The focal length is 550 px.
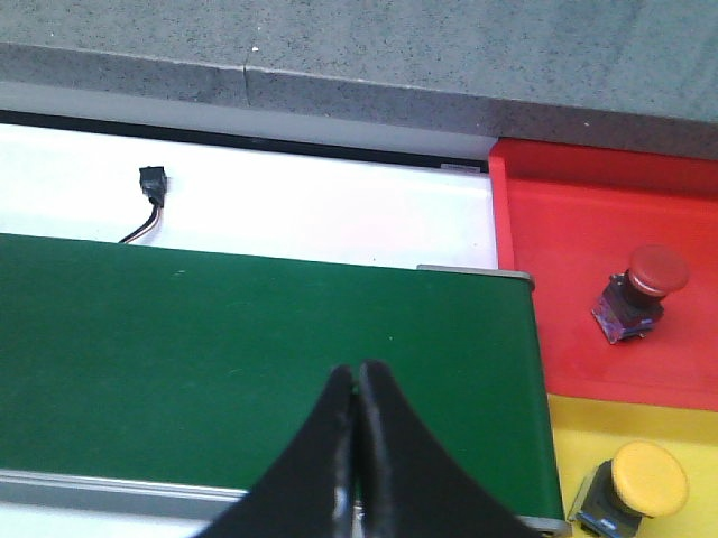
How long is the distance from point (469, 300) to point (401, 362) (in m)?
0.064

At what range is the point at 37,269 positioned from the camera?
13.90 inches

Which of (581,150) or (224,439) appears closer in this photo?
(224,439)

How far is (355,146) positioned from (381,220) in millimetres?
90

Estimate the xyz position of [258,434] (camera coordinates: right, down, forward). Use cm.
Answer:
(-5.2, 9.6, 29.8)

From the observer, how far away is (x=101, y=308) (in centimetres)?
33.9

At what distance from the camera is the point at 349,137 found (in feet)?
1.700

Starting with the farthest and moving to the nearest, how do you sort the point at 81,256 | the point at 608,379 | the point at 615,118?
the point at 615,118 → the point at 608,379 → the point at 81,256

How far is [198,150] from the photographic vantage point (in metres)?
0.526

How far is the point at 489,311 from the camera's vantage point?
353 mm

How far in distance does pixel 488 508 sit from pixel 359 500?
0.038m

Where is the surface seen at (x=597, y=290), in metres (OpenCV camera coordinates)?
(0.196, 0.028, 0.450)

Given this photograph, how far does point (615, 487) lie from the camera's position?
287 mm

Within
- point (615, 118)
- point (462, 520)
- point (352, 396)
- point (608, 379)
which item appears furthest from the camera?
point (615, 118)

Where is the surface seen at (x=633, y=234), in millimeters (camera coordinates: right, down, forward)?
(244, -19, 488)

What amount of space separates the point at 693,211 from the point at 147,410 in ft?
1.593

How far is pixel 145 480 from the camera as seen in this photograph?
0.925 feet

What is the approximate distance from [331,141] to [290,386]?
279 mm

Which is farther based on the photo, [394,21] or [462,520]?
[394,21]

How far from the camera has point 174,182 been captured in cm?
50.0

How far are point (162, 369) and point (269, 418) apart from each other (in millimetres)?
70

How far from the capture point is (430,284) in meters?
0.362

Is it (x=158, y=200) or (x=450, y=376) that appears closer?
(x=450, y=376)
